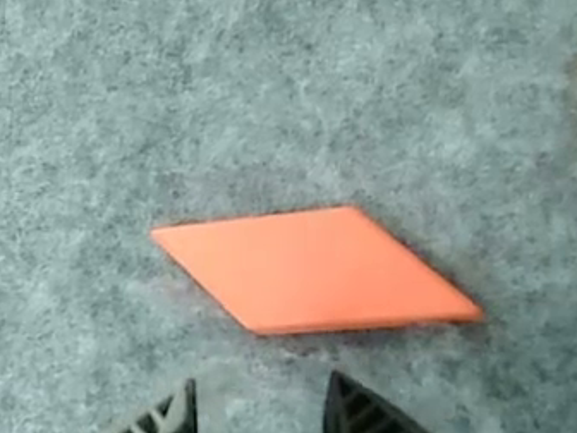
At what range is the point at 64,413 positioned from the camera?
171 millimetres

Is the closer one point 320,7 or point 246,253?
point 246,253

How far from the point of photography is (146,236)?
0.582 feet

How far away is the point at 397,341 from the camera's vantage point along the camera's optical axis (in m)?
0.15

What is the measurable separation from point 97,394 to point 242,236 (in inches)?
1.94

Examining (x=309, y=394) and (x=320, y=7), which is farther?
(x=320, y=7)

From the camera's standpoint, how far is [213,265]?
0.530ft

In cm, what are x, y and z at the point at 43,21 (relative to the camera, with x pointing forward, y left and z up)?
(20.7, 6.4, 5.1)

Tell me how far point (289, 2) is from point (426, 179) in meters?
0.06

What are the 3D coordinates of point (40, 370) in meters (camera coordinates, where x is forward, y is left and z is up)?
(0.176, 0.057, -0.035)

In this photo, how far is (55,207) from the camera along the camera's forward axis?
0.19 metres

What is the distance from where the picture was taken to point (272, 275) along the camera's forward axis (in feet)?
0.51

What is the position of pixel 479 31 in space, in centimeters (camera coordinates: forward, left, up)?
(16.7, -4.0, 3.8)

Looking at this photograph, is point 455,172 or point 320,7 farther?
point 320,7

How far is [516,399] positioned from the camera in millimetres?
143

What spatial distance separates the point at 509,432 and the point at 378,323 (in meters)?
0.03

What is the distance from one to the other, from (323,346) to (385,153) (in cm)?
4.3

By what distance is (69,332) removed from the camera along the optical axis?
0.578ft

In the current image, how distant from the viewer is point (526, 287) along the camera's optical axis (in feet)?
0.49
